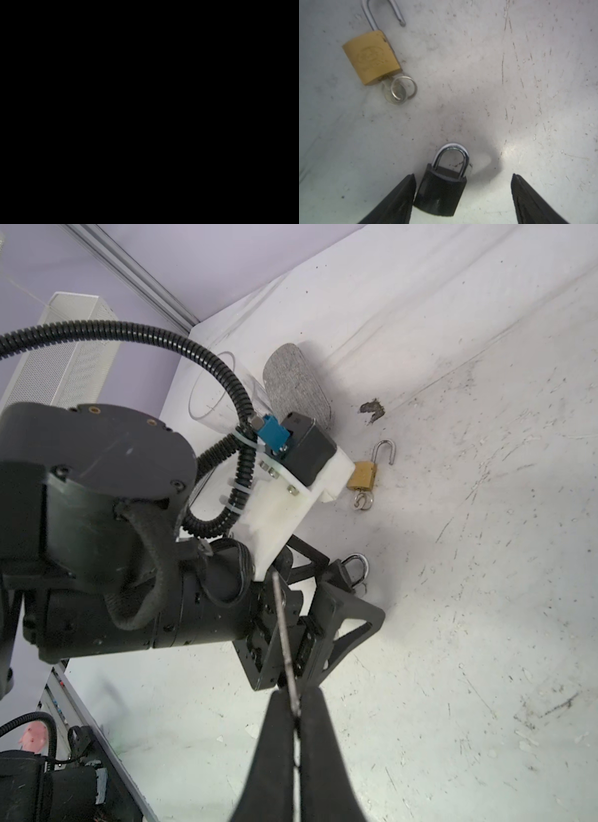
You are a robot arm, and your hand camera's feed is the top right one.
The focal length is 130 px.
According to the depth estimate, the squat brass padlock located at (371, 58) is 0.077 metres from the camera.
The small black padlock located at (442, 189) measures 0.032 metres across.
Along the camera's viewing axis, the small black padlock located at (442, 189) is 0.090 metres out.
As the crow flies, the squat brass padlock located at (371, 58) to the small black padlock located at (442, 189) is 0.092 metres.
